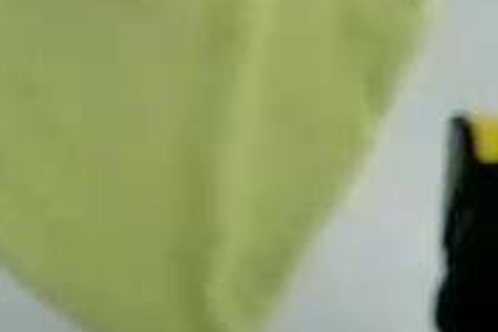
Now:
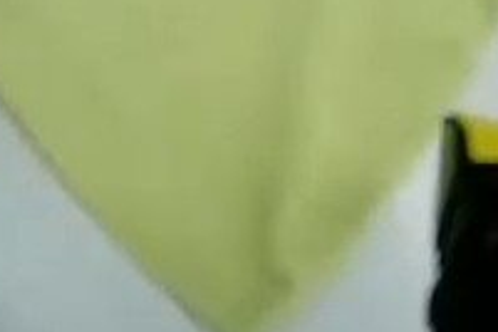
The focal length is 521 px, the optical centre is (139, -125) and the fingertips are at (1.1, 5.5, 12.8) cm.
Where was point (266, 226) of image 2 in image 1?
[199, 293]
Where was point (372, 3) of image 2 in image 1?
[270, 103]
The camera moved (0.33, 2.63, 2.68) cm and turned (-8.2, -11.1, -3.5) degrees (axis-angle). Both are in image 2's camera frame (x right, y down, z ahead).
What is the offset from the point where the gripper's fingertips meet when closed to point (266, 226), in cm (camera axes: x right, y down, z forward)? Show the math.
Same point in image 1: (199, 293)
Lens distortion: too large to triangulate
Depth by eye ≈ 13.0 cm
Right of the camera ≈ 3.9 cm
Down from the camera ≈ 10.8 cm
From the fingertips = (right, down, depth) − fingertips = (3.9, 10.8, 13.0) − (1.1, 5.5, 12.8) = (2.8, 5.3, 0.2) cm
Between the fingers? no
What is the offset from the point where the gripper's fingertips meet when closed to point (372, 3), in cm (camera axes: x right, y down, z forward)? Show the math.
Same point in image 1: (270, 103)
Lens distortion: too large to triangulate
Depth by eye ≈ 17.9 cm
Right of the camera ≈ 8.8 cm
Down from the camera ≈ 4.9 cm
From the fingertips = (right, down, depth) − fingertips = (8.8, 4.9, 17.9) − (1.1, 5.5, 12.8) = (7.7, -0.6, 5.1) cm
Between the fingers? no
